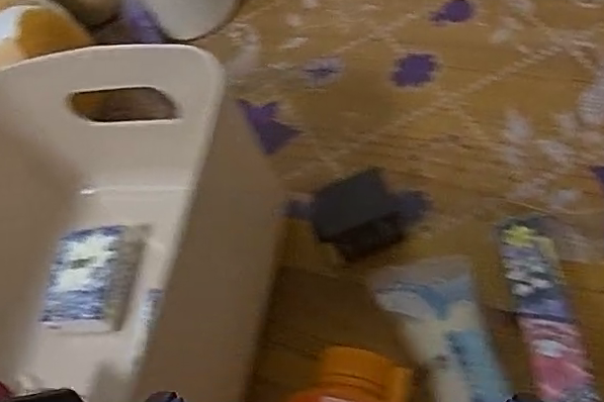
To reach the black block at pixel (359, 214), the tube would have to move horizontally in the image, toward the left.
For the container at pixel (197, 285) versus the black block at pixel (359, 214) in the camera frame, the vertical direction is down.
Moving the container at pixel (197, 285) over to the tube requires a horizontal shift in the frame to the right.
